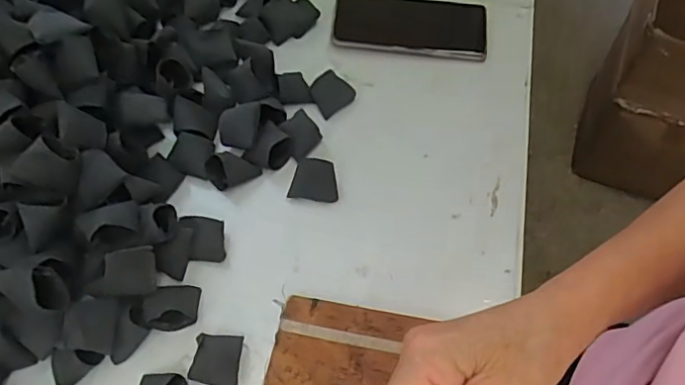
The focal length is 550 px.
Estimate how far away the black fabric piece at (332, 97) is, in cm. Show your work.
Edge pixels: (318, 110), (352, 86)
True span ≈ 4.0 cm
Span in the image = √((352 - 318)² + (110 - 86)²) = 42 px
Depth = focal length × true span / span in the image = 550 × 4.0 / 42 = 52.4 cm
